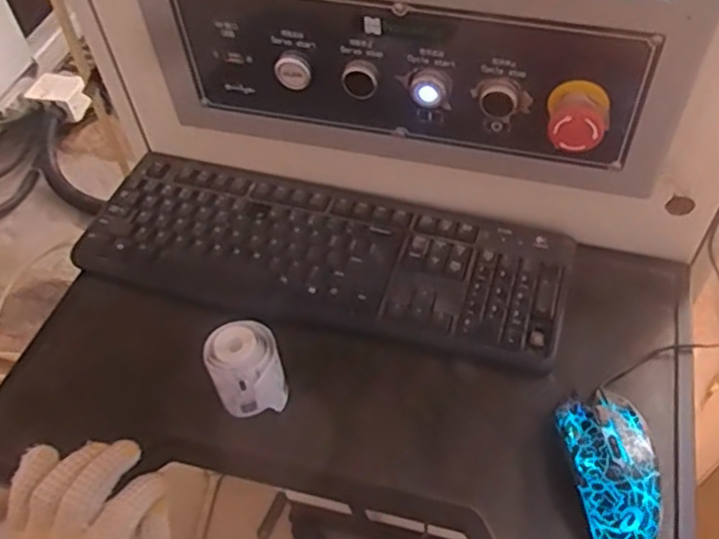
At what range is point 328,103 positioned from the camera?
0.566 meters

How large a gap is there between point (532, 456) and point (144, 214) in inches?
16.18

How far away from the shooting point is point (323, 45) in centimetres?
52.9

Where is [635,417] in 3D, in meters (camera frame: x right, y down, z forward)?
(0.208, 0.112, 0.497)

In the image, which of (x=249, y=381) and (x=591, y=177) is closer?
(x=249, y=381)

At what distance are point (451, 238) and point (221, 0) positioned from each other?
0.275 m

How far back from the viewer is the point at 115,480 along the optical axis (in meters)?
0.500

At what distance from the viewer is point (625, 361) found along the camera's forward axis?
554mm

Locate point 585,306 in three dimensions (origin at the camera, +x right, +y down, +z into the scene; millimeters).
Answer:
(200, 33, 589)

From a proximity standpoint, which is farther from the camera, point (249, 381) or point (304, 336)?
point (304, 336)

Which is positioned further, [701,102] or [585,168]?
[585,168]

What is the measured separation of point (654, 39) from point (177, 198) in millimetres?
440

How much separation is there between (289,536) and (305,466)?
1.124 m

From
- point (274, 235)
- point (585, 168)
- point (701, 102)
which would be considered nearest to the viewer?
point (701, 102)

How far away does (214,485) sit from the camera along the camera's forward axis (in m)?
1.595

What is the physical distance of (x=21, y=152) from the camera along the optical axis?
2.205 meters

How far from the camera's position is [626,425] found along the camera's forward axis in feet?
1.594

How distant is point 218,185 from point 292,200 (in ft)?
0.248

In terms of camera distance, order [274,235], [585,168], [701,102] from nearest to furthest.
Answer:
[701,102] → [585,168] → [274,235]

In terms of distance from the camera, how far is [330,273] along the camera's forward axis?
23.73 inches

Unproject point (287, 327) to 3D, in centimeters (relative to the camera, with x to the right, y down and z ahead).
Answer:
(-6.0, 4.9, 57.8)

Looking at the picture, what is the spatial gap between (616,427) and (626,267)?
19.1 centimetres

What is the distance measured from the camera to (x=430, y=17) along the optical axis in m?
0.488
